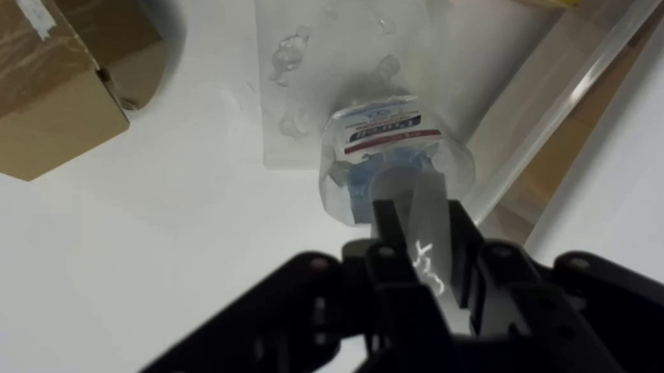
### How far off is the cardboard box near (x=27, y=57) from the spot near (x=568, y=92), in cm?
Just about 27.0cm.

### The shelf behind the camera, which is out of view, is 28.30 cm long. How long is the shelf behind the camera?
The shelf behind the camera is 28.30 cm long.

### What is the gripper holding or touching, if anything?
A clear plastic bottle

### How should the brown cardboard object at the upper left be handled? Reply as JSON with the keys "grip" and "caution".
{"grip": "hold it gently by opposite sides", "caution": "avoid squeezing hard enough to crush the cardboard"}

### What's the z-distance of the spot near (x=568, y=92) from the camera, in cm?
Roughly 21.1cm from the viewpoint.

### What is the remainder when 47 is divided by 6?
The remainder is 5

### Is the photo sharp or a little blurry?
The photo is a little blurry, with soft detail.

